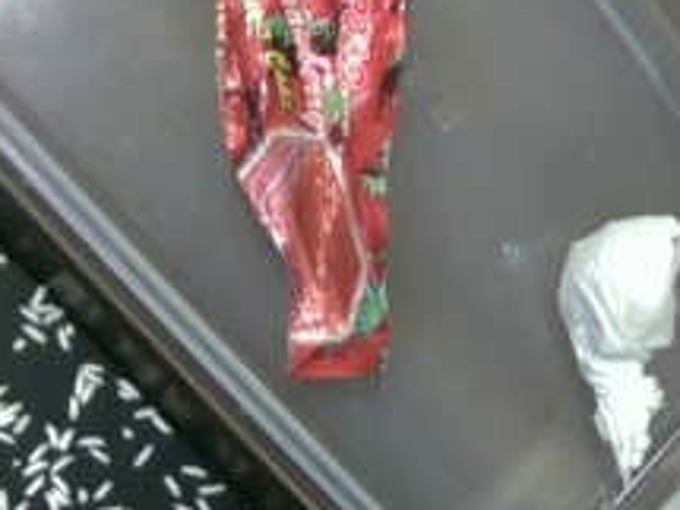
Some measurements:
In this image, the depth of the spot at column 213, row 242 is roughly 31.5 centimeters.
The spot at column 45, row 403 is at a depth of 30.2 centimeters.
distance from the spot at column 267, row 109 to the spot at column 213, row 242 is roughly 4.2 centimeters
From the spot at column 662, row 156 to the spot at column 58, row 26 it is 19.3 centimeters.
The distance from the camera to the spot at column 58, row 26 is 30.9 centimeters.
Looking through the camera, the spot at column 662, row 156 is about 34.7 centimeters away.
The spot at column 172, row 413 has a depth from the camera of 31.0 centimeters.
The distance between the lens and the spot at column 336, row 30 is 30.7 centimeters.
